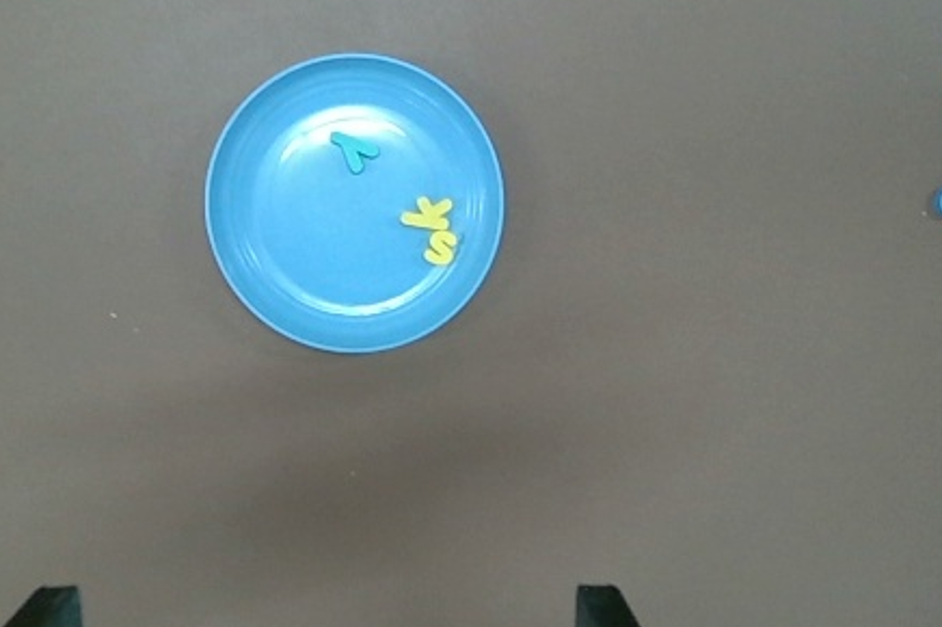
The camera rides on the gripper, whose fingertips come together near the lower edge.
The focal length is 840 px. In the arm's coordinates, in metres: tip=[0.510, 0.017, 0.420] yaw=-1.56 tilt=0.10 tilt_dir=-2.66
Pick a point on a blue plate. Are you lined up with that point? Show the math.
Blue plate: at (357, 180)
Going straight down, the gripper lands at: (340, 269)
Error right in the image ~ 0.013 m
Error up in the image ~ 0.060 m
Image right, in the arm's axes = (cos(yaw), sin(yaw)) = (cos(-1.56), sin(-1.56)) = (0.011, -1.000)
Image up, in the arm's axes = (-sin(yaw), cos(yaw)) = (1.000, 0.011)
Move = error right * image right + error up * image up = 0.013 * (0.011, -1.000) + 0.060 * (1.000, 0.011) = (0.060, -0.012) m
Target = tip + move = (0.510, 0.017) + (0.060, -0.012) = (0.570, 0.005) m
Distance to move = sqrt(0.060**2 + (-0.012)**2) = 0.061 m
Lined up (within 0.02 m)? 0.061 >= 0.02, so no
